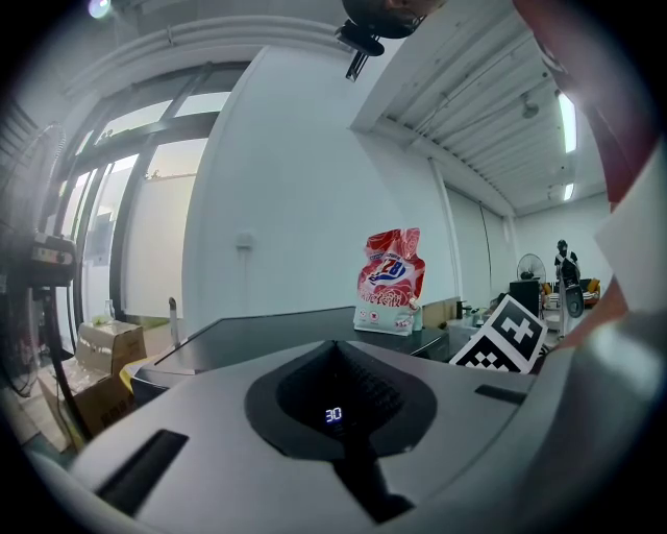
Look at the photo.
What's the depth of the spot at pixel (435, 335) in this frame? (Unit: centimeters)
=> Approximately 27.9 cm.
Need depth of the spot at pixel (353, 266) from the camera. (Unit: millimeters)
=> 1102 mm, roughly.
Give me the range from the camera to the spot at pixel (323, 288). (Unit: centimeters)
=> That's 101.0 cm.
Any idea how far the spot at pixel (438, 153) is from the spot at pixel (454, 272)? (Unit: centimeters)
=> My estimate is 157.6 cm.
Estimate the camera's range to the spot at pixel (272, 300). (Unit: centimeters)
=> 89.4 cm.
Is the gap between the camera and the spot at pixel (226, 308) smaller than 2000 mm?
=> yes
